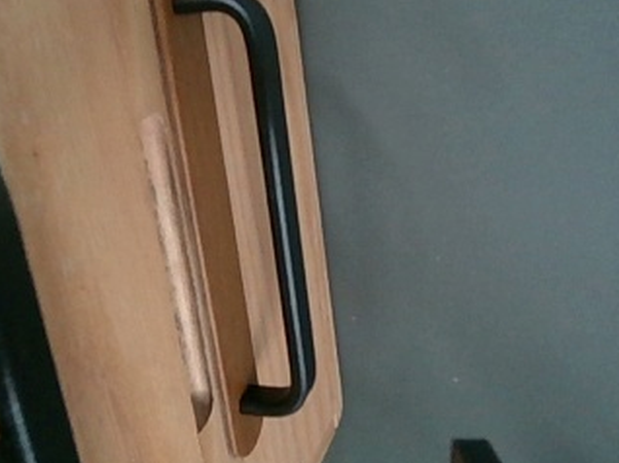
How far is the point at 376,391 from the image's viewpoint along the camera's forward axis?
45.8cm

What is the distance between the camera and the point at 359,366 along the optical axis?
45.5 cm

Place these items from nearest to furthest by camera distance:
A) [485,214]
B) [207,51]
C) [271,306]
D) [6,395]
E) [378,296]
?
[6,395], [207,51], [271,306], [485,214], [378,296]

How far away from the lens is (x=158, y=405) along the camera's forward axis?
24.9 cm

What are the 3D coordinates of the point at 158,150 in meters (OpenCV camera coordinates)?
(-0.051, -0.027, 0.248)

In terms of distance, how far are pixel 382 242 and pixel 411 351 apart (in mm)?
69

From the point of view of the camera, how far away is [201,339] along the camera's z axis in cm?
28.0

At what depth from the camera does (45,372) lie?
0.456ft

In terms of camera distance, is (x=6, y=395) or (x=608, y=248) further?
(x=608, y=248)

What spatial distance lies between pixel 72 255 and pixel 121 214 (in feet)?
0.087

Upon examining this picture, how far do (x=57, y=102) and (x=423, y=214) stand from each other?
24.4 cm

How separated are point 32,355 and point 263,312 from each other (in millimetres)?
199

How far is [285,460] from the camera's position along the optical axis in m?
0.370

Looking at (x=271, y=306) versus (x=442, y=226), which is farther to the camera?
(x=442, y=226)

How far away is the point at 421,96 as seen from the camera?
0.376 metres

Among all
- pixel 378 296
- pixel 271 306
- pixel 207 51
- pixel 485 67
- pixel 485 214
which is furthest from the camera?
pixel 378 296

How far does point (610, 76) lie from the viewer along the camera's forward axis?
0.345 meters

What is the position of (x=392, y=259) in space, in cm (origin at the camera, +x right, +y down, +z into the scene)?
(4.5, 1.5, 41.9)

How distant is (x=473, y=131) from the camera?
1.230ft

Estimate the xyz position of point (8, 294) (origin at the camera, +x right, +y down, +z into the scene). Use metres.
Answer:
(-0.052, 0.011, 0.128)

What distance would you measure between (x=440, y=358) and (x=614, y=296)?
10.0cm

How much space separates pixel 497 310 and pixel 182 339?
20.3 cm

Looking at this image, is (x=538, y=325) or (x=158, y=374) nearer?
(x=158, y=374)
